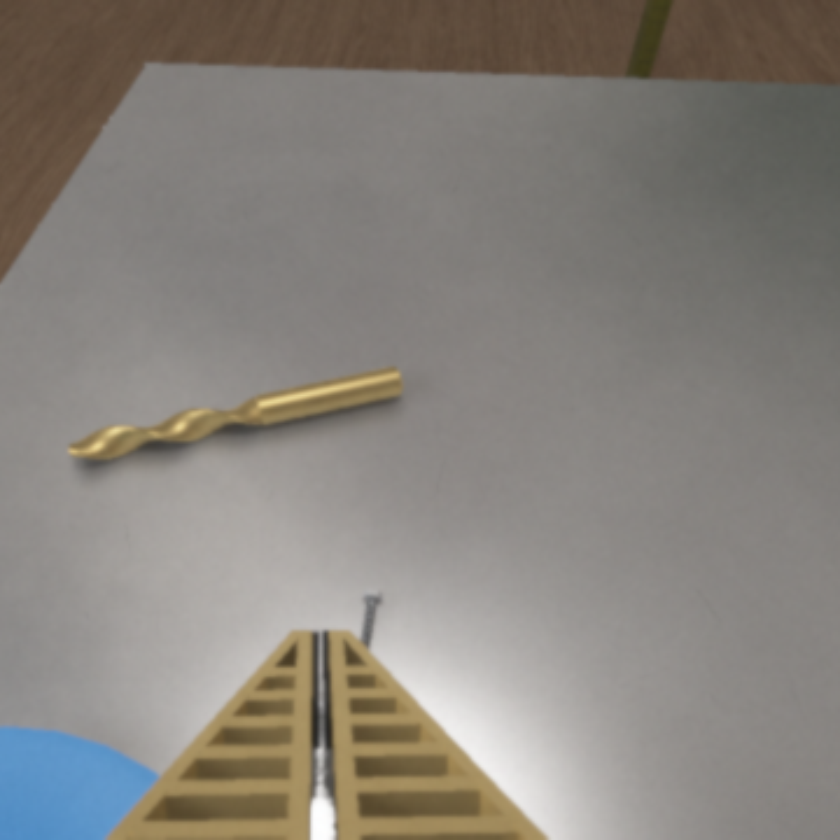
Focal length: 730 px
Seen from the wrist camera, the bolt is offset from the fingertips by 13 mm to the right.
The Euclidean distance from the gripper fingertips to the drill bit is 88 mm.
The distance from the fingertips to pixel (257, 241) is 191 mm.
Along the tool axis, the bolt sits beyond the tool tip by 19 mm.
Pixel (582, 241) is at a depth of 305 mm.
